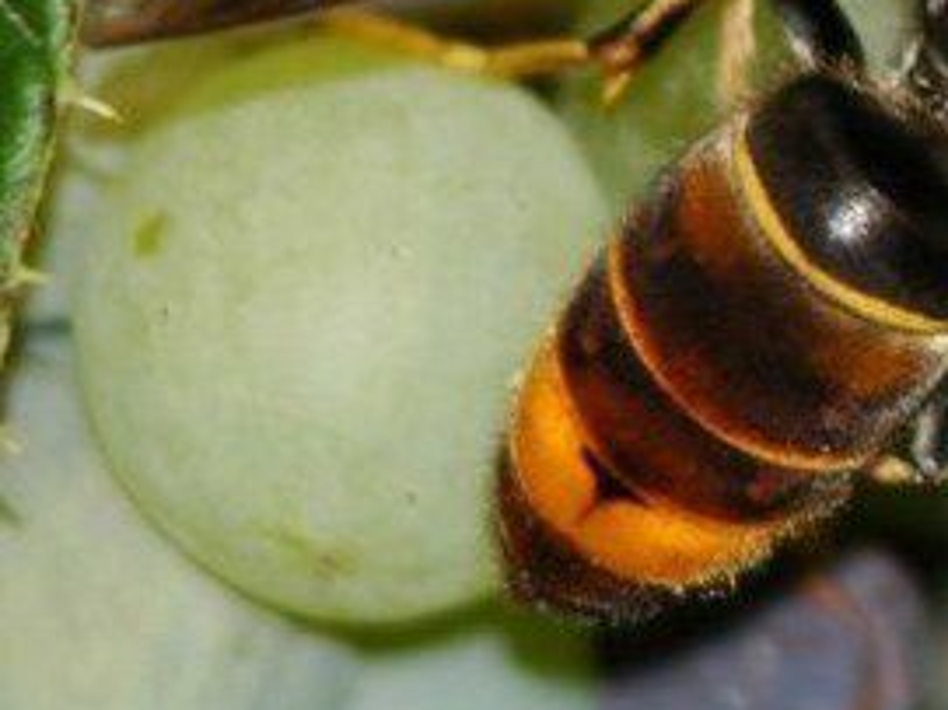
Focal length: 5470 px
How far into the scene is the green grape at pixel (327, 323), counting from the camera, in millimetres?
123
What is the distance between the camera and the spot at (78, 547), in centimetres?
13
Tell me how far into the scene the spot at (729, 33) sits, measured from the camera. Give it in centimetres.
13
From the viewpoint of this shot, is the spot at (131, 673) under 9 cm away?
No.
